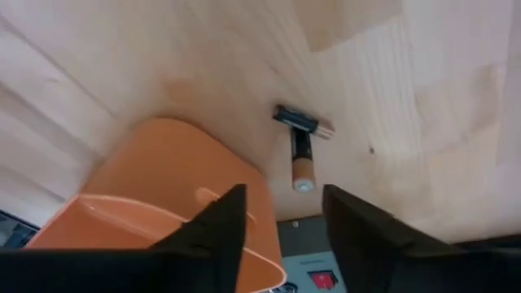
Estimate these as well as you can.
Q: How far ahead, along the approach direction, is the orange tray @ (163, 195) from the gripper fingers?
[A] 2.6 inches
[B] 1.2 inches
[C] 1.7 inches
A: B
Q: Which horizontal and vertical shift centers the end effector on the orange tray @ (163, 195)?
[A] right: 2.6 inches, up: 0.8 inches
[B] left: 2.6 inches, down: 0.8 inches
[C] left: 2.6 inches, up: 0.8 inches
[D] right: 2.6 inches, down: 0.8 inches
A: B
